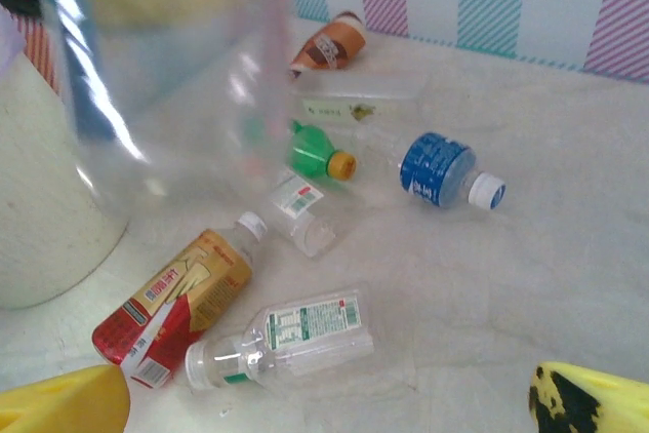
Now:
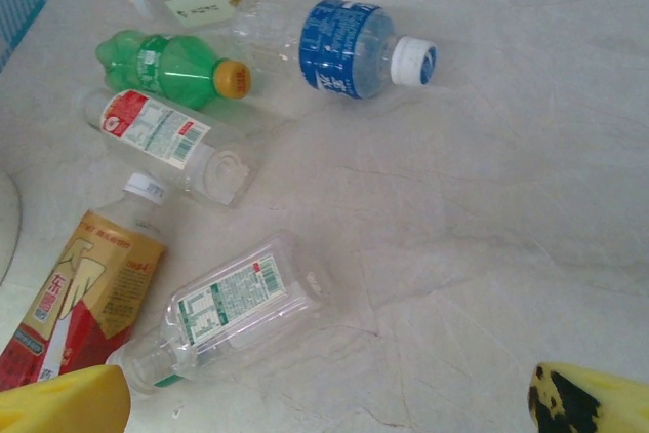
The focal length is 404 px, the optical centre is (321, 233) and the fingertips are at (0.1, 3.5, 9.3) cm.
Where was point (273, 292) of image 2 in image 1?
[351, 325]
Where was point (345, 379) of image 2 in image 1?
[380, 418]
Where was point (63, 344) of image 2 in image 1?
[161, 323]
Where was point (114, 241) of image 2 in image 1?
[223, 257]
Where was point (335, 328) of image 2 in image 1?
[381, 376]
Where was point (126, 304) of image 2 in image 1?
[212, 309]
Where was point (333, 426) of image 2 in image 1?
out of view
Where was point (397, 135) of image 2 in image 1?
[460, 241]
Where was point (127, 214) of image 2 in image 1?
[236, 240]
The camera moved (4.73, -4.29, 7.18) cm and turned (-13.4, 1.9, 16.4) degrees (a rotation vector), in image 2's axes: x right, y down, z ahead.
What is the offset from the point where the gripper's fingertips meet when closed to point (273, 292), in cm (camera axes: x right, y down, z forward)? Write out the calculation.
In image 1: (351, 325)
Lens distortion: small
Without the rotation = (351, 325) rotated by (13.4, -1.9, -16.4) degrees = (348, 220)
Shift in x = 348 − 273 = 75 px
Pixels from centre = 348 − 321 = 27 px
Depth = (focal length × move right − pixels from centre × move ahead) ÷ shift = (404 × 4.73 − 27 × 7.18) ÷ 75 = (1910.92 − 193.86) ÷ 75 = 1717.06 ÷ 75 = 22.9 cm
Right of the camera = (x − centre x) × depth ÷ focal length = (273 − 321) × 22.9 ÷ 404 = -2.7 cm
Down from the camera = (y − centre y) × depth ÷ focal length = (292 − 233) × 22.9 ÷ 404 = 3.3 cm
Offset = (right, down, depth) − fingertips = (-2.7, 3.3, 22.9) − (0.1, 3.5, 9.3) = (-2.8, -0.2, 13.6) cm
Is that point where the fingertips would close? no
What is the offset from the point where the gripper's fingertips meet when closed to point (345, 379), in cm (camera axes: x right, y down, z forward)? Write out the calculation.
In image 1: (380, 418)
Lens distortion: small
Without the rotation = (380, 418) rotated by (13.4, -1.9, -16.4) degrees = (396, 294)
Shift in y = 294 − 379 = -85 px
Pixels from centre = 294 − 233 = 61 px
Depth = (focal length × move down − pixels from centre × move ahead) ÷ shift = (404 × (-4.29) − 61 × 7.18) ÷ (-85) = (-1733.16 − 437.98) ÷ (-85) = -2171.14 ÷ (-85) = 25.5 cm
Right of the camera = (x − centre x) × depth ÷ focal length = (345 − 321) × 25.5 ÷ 404 = 1.5 cm
Down from the camera = (y − centre y) × depth ÷ focal length = (379 − 233) × 25.5 ÷ 404 = 9.2 cm
Offset = (right, down, depth) − fingertips = (1.5, 9.2, 25.5) − (0.1, 3.5, 9.3) = (1.4, 5.7, 16.2) cm
Is that point where the fingertips would close? no
